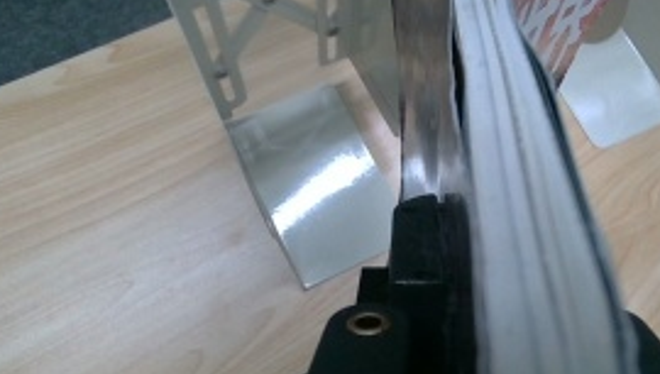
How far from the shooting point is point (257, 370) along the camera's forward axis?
1.104 feet

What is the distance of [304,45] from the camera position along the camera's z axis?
1.391 feet

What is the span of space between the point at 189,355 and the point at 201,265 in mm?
58

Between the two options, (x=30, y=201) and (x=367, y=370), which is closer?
(x=367, y=370)

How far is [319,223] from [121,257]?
0.129m

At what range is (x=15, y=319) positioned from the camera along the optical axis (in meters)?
0.352

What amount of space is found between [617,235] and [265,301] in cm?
25.5

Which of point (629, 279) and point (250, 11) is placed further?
point (629, 279)

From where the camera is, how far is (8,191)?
1.255 feet

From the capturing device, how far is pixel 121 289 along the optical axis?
0.357 meters

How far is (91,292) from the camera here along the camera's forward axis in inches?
14.04

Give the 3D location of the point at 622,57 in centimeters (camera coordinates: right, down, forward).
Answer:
(24.4, -10.9, 41.8)

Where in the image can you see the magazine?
(526,196)

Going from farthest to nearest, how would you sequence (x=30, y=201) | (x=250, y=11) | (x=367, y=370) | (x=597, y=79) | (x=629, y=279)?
(x=597, y=79)
(x=30, y=201)
(x=629, y=279)
(x=250, y=11)
(x=367, y=370)

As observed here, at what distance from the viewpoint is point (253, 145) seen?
1.283 feet

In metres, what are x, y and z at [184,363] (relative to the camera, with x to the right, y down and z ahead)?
(-0.089, 0.109, 0.339)

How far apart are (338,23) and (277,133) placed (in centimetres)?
9.0

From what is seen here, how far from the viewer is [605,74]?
41.3 cm
